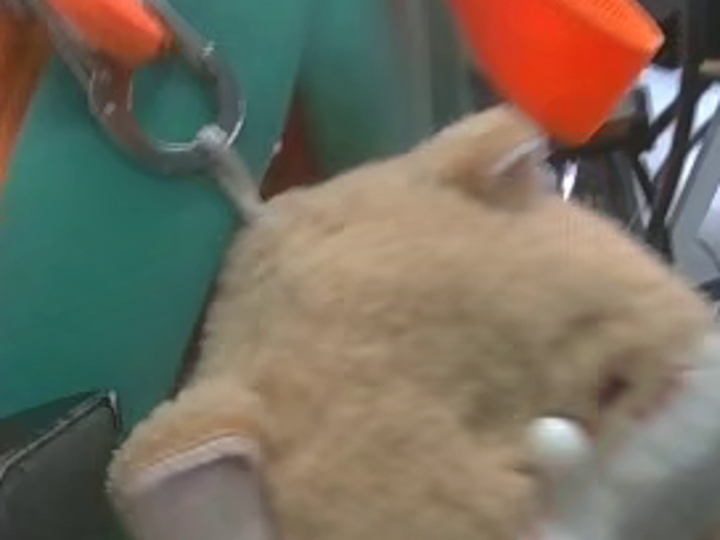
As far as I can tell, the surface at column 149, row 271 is 10.6 centimetres from the camera.
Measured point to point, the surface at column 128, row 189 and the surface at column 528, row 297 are 4.1 centimetres apart.
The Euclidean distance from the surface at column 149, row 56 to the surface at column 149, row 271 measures 2.1 centimetres.
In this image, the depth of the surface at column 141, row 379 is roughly 10.6 centimetres.
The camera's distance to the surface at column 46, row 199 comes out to 10.2 centimetres.
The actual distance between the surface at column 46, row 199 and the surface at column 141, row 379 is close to 2.0 centimetres.
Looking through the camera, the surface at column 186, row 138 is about 10.8 centimetres away.
